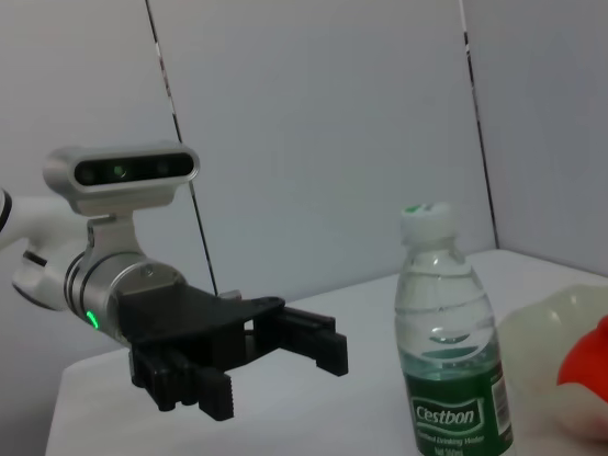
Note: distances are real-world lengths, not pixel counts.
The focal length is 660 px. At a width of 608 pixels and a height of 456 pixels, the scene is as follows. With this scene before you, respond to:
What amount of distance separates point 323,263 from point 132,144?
0.291 meters

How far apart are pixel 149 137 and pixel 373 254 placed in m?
0.333

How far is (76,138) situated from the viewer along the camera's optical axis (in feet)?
2.601

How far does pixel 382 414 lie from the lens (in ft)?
1.726

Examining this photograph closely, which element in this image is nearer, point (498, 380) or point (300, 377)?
point (498, 380)

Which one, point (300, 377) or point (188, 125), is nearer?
point (300, 377)

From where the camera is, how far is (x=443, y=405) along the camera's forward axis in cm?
38.4

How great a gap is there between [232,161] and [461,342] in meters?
0.522

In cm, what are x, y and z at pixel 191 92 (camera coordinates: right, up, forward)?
(-13.9, 16.7, 81.9)

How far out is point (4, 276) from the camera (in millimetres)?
793

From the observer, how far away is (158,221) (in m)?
0.833

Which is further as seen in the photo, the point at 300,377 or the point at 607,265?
the point at 607,265

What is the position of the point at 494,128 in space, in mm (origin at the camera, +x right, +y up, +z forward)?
(252, 131, 881)

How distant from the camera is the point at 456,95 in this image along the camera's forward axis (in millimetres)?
900

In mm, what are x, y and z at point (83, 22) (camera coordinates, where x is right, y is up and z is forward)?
(-256, 239, 776)

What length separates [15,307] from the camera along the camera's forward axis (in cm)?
80.2

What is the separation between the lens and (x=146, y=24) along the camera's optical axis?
794 millimetres

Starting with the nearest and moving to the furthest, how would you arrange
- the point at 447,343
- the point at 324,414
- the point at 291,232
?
the point at 447,343 → the point at 324,414 → the point at 291,232

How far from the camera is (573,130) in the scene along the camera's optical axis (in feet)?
2.395

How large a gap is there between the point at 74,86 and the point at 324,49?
31.0 cm

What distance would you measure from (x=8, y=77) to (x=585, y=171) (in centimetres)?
65.4

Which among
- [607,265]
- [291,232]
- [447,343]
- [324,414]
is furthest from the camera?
[291,232]

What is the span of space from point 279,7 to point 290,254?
316 mm
